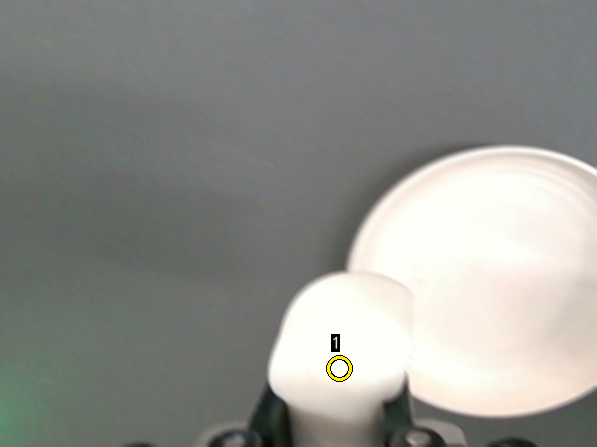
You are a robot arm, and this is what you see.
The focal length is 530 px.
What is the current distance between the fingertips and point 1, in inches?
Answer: 1.5 inches
